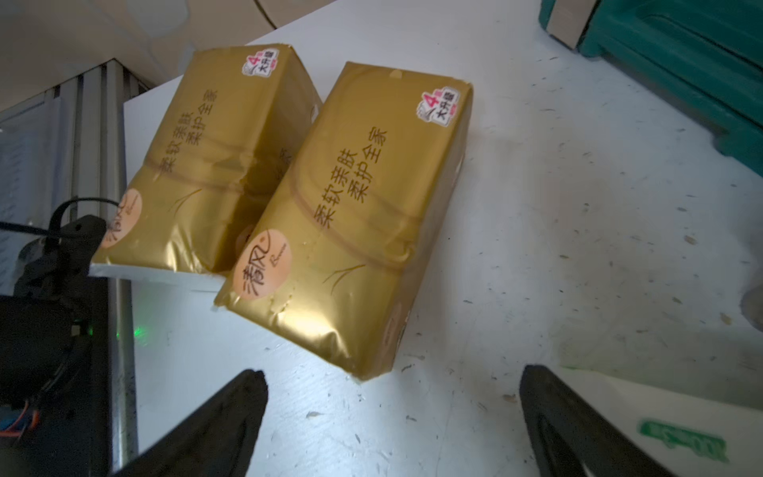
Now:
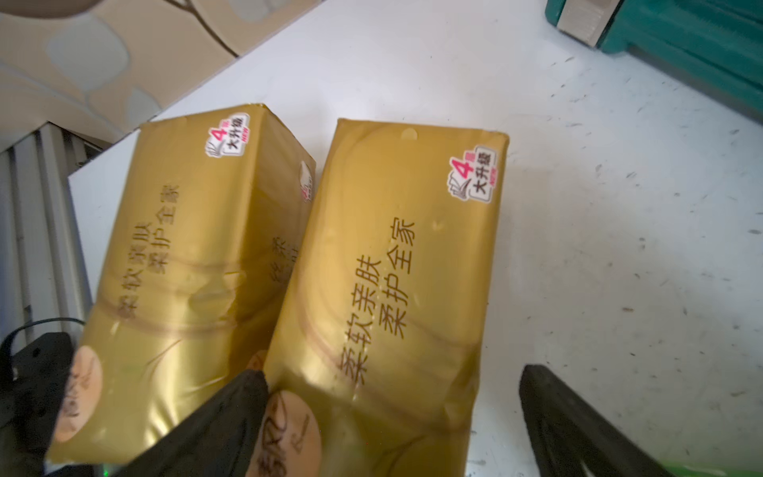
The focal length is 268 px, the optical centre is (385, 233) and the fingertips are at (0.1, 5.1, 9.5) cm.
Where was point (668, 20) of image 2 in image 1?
[628, 27]
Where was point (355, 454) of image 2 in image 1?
[313, 270]
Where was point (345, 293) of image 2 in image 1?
[327, 171]
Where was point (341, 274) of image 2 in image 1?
[326, 160]
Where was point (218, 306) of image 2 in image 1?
[233, 174]
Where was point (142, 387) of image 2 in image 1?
[170, 215]
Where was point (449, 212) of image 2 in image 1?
[414, 128]
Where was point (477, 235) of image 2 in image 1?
[432, 147]
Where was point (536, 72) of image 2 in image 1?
[522, 65]
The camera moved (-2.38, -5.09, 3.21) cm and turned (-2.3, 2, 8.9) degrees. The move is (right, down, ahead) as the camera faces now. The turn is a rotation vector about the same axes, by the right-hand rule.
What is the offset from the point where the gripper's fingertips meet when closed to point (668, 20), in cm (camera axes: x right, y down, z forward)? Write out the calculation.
Match in image 1: (628, 27)
Lens distortion: small
With the camera's turn undone = (628, 27) rotated by (2.3, -2, -8.9) degrees = (584, -19)
Parallax in x = 584 - 668 = -84 px
Pixels from centre = 584 - 385 = 199 px
Depth = (focal length * move right - pixels from centre * move ahead) / parallax = (268 * (-2.38) - 199 * 3.21) / (-84) = (-637.84 - 638.79) / (-84) = -1276.63 / (-84) = 15.2 cm
Right of the camera: about 16.1 cm
Down from the camera: about -11.4 cm
From the fingertips = (right, down, depth) - fingertips = (16.1, -11.4, 15.2) - (0.1, 5.1, 9.5) = (16.0, -16.5, 5.7) cm
Between the fingers? no
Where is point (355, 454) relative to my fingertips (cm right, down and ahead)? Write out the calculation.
Match in image 1: (313, 270)
Lens distortion: small
With the camera's turn undone = (313, 270) rotated by (2.3, -2, -8.9) degrees = (309, 271)
Parallax in y = 271 - 454 = -183 px
Pixels from centre = 271 - 233 = 38 px
Depth = (focal length * move down - pixels from centre * move ahead) / parallax = (268 * (-5.09) - 38 * 3.21) / (-183) = (-1364.12 - 121.98) / (-183) = -1486.1 / (-183) = 8.1 cm
Right of the camera: about -0.9 cm
Down from the camera: about 6.2 cm
From the fingertips = (right, down, depth) - fingertips = (-0.9, 6.2, 8.1) - (0.1, 5.1, 9.5) = (-1.0, 1.1, -1.4) cm
Between the fingers? yes
